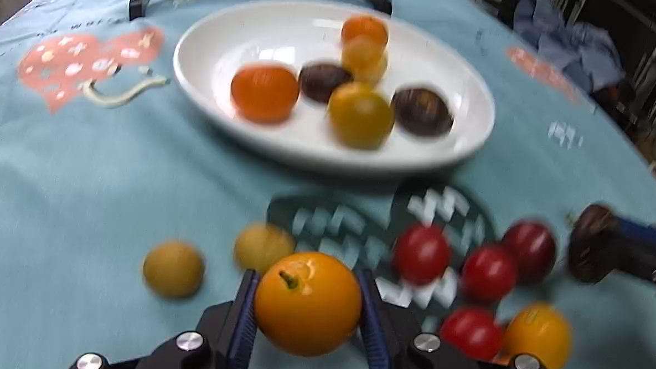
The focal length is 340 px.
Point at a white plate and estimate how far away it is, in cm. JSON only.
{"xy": [293, 32], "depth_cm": 32.0}
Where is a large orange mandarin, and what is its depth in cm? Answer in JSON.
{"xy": [308, 298], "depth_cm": 9.3}
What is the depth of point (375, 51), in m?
0.254
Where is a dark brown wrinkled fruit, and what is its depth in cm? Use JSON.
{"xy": [422, 113], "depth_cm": 22.0}
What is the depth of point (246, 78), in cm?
19.8
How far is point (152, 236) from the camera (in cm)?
15.9
